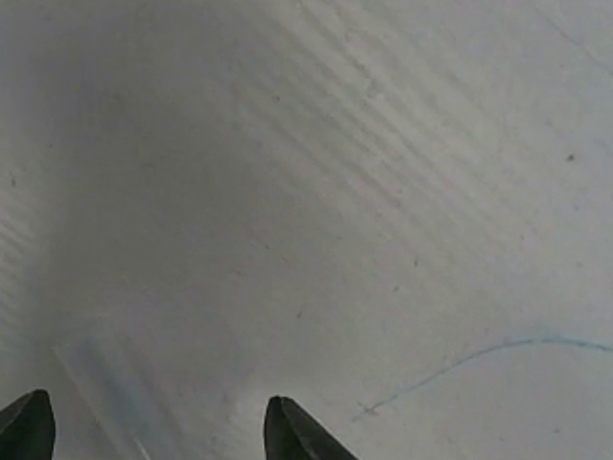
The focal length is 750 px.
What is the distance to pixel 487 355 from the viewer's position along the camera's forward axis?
0.174 metres

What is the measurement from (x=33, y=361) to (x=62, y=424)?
0.017m

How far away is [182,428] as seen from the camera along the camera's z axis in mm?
167

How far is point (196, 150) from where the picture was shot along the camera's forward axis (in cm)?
15.3

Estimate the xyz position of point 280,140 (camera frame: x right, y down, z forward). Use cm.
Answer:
(-0.6, -1.8, 15.5)

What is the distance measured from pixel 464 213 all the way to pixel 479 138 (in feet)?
0.050

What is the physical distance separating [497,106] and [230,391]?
8.1 cm

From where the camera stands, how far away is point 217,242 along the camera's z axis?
0.158 metres

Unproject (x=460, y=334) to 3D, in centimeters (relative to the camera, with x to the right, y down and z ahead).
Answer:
(3.4, 2.4, 17.2)

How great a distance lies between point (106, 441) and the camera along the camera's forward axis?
0.539ft

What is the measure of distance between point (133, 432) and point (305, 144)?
0.074m

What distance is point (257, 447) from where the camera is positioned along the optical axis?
6.72 inches

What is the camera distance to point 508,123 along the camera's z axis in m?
0.162

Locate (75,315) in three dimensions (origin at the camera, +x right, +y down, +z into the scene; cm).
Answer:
(-5.0, 1.8, 15.6)

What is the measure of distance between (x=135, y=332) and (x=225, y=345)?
20mm

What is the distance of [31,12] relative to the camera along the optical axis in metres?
0.141

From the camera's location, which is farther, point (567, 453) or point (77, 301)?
point (567, 453)

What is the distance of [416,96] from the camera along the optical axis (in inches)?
6.21

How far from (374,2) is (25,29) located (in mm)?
66

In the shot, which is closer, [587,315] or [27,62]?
[27,62]
